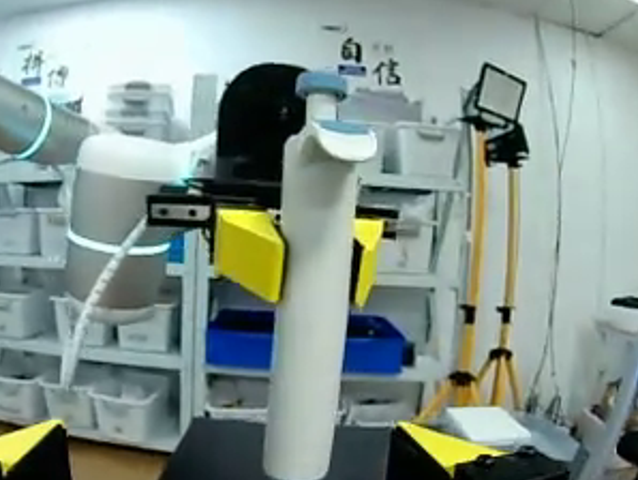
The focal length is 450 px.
Which of the two, the spot at x=594, y=121 or the pipette at pixel x=307, y=305, is further from the camera? Tell me briefly. -> That's the spot at x=594, y=121.
Which of the two, the spot at x=412, y=215 or the spot at x=422, y=84, is further from the camera? Tell me briefly. -> That's the spot at x=422, y=84.
Which of the two, the spot at x=330, y=16 or the spot at x=26, y=253, is further from the camera? Tell me briefly. -> That's the spot at x=330, y=16.
How far off is the spot at x=437, y=58 from whoever took this picture, in feet? Tell me briefly. -> It's roughly 8.1 feet from the lens.
Report the depth value at the spot at x=587, y=393. (in feet) Tell me briefly. -> Depth: 8.2 feet.
